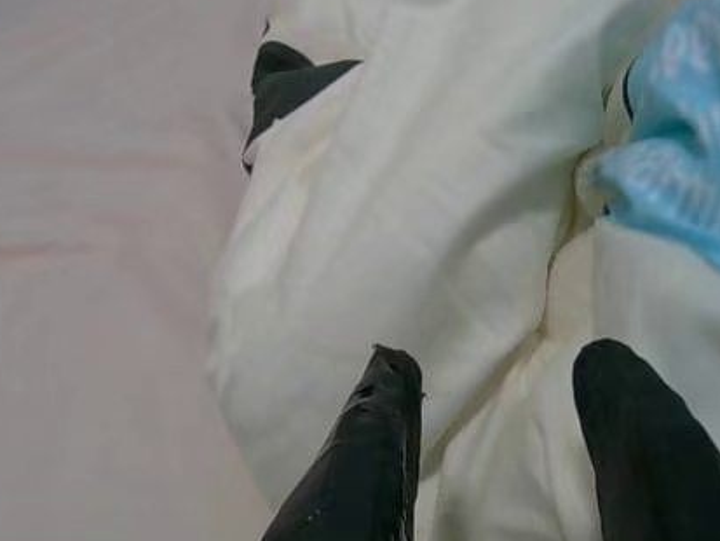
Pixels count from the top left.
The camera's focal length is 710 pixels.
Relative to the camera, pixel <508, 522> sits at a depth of 137 mm.
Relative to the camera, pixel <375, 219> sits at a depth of 167 mm.
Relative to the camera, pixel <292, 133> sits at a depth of 260 mm.
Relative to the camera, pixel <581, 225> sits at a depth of 161 mm.
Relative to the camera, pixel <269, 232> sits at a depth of 205 mm.
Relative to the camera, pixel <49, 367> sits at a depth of 321 mm.
